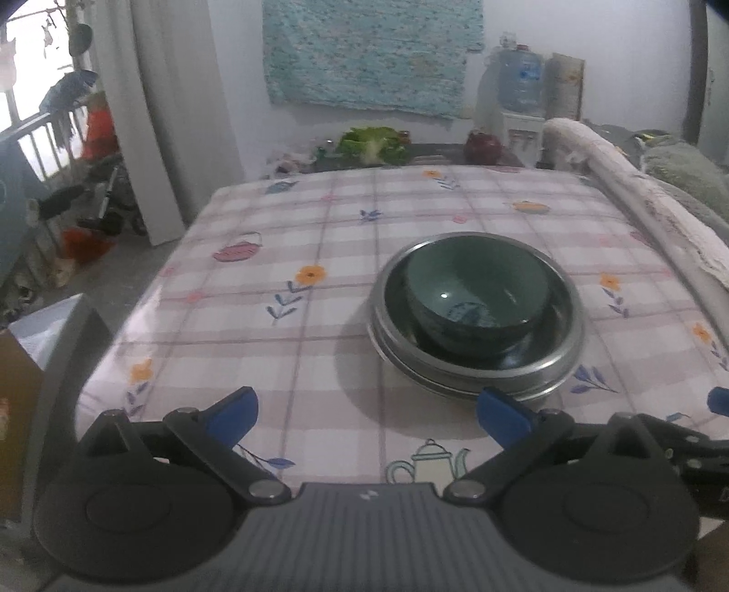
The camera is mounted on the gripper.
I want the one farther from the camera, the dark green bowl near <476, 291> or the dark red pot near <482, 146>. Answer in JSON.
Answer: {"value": "dark red pot"}
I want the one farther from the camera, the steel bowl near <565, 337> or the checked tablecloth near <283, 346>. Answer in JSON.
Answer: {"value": "checked tablecloth"}
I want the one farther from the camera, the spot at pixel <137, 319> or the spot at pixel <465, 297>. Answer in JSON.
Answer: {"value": "spot at pixel <137, 319>"}
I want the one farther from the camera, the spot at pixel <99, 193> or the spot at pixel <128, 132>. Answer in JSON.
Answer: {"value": "spot at pixel <99, 193>"}
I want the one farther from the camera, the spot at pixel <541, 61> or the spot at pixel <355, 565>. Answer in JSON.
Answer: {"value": "spot at pixel <541, 61>"}
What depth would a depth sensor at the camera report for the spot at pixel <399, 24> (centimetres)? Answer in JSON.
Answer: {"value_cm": 147.6}
